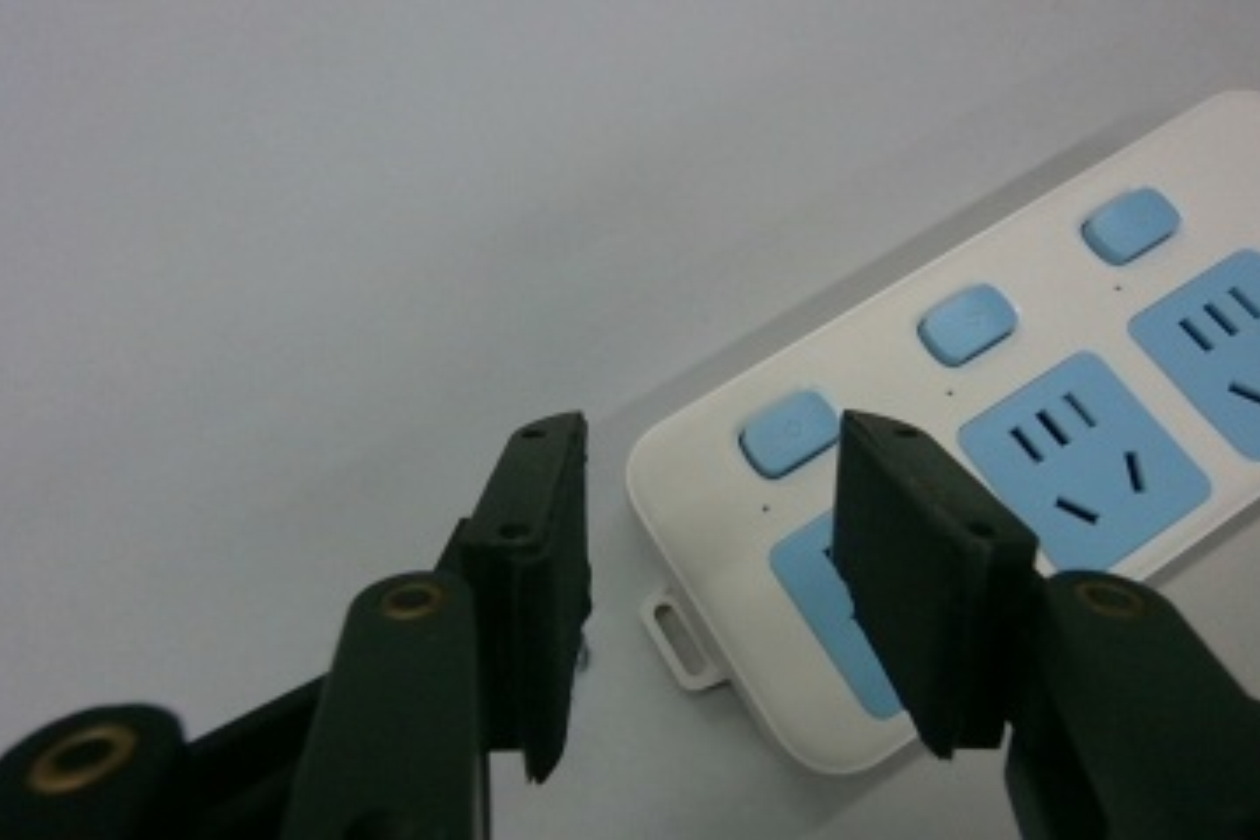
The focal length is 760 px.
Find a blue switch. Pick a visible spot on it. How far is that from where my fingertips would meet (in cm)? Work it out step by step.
Where the fingertips would meet: at (716, 470), depth ≈ 11.4 cm
Blue switch: at (789, 435), depth ≈ 14.5 cm
Forward = object depth - fingertip depth = 14.5 - 11.4 = 3.1 cm
Right of the fingertips ≈ 1.7 cm
Down from the fingertips ≈ -0.5 cm
Total distance = sqrt(forward^2 + right^2 + down^2) = sqrt(3.1^2 + 1.7^2 + (-0.5)^2) = 3.6 cm
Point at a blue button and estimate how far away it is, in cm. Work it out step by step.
Pixel: (1139, 218)
Edges: (1113, 199), (1146, 249)
Apparent span = sqrt((1146 - 1113)^2 + (249 - 199)^2) = 60 px
Actual span ≈ 1.2 cm
Depth = focal length * actual span / apparent span = 760 * 1.2 / 60 = 15.2 cm
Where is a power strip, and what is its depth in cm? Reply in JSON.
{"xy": [1132, 351], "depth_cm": 14.6}
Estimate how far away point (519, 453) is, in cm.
9.1
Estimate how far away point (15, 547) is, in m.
0.17
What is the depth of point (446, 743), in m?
0.06
